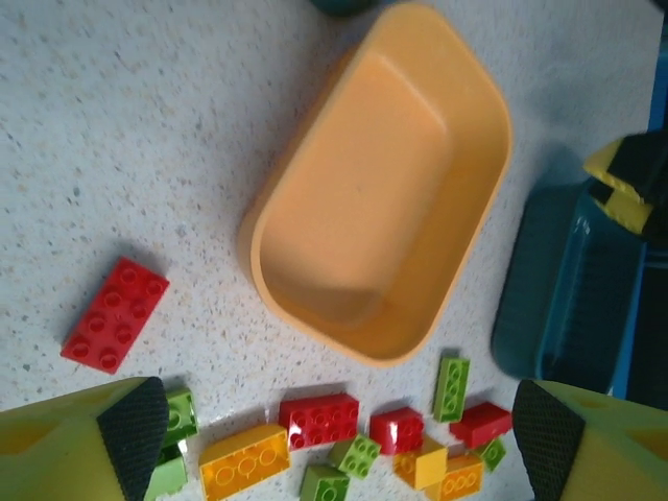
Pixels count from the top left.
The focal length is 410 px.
Operator: Could you work out how far sideways the hand needs to shift to line up with the orange tray at (381, 188)?
Robot: 3.5 centimetres right
Operator: How much more must the gripper move forward for its fingers to be level with the orange tray at (381, 188)?
Robot: 27.0 centimetres
